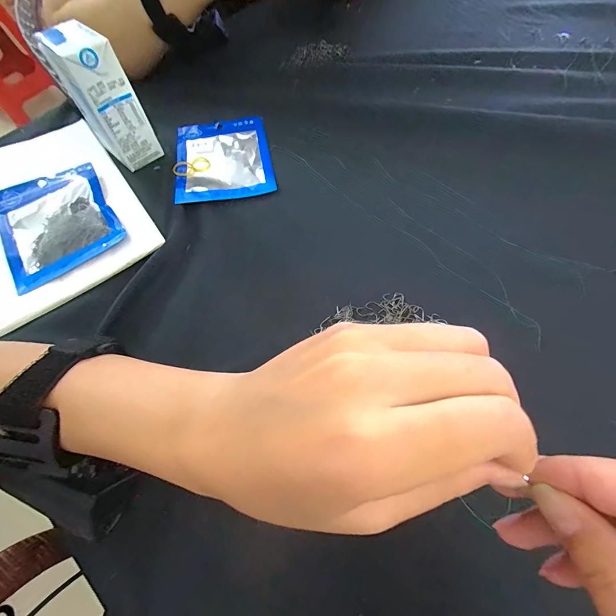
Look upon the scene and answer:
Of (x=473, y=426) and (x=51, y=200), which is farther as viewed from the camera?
(x=51, y=200)

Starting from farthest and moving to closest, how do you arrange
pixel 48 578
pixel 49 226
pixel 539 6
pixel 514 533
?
pixel 539 6
pixel 48 578
pixel 49 226
pixel 514 533

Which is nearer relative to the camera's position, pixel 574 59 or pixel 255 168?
pixel 255 168

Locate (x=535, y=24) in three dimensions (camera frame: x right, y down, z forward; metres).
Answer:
(0.306, -0.380, 0.431)

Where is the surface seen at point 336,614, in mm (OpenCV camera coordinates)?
(31, 341, 358)

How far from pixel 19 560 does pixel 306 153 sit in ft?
1.654

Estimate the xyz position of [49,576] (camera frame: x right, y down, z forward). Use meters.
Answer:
(-0.261, 0.271, 0.324)

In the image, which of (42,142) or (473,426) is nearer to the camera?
(473,426)

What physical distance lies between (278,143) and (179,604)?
532mm

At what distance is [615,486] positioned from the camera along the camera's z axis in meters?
0.096

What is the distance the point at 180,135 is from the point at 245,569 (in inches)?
20.54

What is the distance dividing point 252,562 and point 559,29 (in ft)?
2.595

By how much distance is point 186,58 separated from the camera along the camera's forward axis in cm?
39.7

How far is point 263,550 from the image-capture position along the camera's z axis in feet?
1.328

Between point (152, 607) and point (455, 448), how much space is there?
0.465 meters

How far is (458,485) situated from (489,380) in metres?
0.039

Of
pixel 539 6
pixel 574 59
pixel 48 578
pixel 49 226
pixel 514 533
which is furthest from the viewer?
pixel 539 6

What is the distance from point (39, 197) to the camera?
1.035 feet

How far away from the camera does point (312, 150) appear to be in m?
0.355

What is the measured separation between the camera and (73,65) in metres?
0.258

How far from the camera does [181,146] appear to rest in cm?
35.3

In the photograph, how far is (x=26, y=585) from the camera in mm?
307

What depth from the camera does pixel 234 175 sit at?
334 mm
